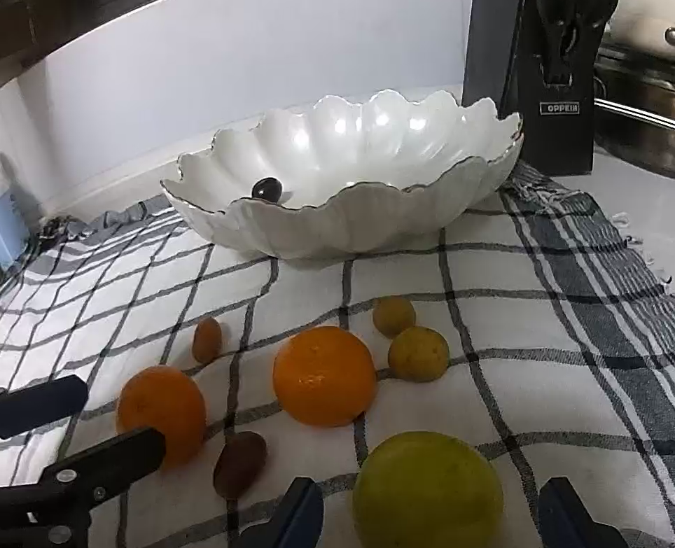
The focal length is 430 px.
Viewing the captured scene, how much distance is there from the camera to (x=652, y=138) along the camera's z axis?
35.4 centimetres

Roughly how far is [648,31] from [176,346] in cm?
50.8

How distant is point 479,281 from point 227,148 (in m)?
0.29

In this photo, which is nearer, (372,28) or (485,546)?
(485,546)

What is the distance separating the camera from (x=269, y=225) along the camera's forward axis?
24.5 cm

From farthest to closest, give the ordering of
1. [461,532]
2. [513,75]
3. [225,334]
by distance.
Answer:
1. [513,75]
2. [225,334]
3. [461,532]

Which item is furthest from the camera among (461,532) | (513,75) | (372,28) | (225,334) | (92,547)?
(372,28)

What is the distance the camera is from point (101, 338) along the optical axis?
0.29 meters

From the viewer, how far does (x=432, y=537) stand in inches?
4.00

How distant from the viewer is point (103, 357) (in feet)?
0.88

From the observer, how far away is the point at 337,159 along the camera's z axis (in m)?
0.44

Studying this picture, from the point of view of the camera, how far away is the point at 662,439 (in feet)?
0.45

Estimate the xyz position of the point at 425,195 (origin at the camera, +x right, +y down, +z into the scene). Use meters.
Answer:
(0.047, -0.045, 0.236)

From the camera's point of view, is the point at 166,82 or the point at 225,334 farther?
the point at 166,82

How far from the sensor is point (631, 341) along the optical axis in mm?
186

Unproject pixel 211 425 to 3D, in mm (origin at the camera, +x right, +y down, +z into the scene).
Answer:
(-65, 71, 200)

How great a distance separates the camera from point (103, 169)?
19.88 inches

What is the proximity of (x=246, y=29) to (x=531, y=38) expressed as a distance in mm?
311

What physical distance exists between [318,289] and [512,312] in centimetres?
11.9

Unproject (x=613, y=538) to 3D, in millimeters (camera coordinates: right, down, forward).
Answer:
(56, 53, 63)

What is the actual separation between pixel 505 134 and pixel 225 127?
339mm

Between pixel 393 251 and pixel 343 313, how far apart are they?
6.7cm
